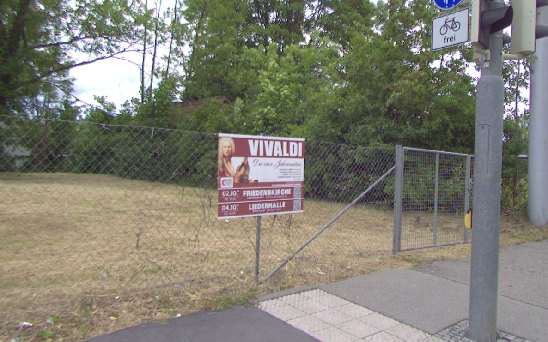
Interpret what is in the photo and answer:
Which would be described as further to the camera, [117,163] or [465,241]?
[117,163]

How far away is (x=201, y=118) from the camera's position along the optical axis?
16.9 m

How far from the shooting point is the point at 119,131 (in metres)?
26.1

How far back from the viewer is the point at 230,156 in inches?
186

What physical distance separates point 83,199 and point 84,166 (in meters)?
14.3

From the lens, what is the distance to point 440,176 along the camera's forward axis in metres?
7.27

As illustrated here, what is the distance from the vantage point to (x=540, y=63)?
9.54 meters

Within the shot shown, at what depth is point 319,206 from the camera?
1081 cm

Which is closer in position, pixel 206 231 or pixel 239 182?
pixel 239 182

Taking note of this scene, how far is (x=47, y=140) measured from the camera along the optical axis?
108 feet

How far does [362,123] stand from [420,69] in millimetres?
1763

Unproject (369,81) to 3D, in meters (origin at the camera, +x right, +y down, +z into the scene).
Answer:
(2.41, -2.18, 11.41)

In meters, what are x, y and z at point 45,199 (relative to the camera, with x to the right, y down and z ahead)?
(-5.14, 0.61, 10.48)

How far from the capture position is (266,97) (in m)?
15.4

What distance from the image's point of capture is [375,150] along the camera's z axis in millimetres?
10901

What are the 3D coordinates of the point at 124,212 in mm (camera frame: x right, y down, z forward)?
(-2940, 791, 9154)

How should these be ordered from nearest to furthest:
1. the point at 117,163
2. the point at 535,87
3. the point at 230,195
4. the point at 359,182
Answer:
the point at 230,195, the point at 535,87, the point at 359,182, the point at 117,163

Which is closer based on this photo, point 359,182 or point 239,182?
point 239,182

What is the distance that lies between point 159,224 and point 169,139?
11781 mm

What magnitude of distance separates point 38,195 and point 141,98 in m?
11.8

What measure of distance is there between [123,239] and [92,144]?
18442 millimetres

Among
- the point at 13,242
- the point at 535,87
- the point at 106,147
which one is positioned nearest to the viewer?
the point at 13,242

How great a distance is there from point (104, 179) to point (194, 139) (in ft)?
12.9
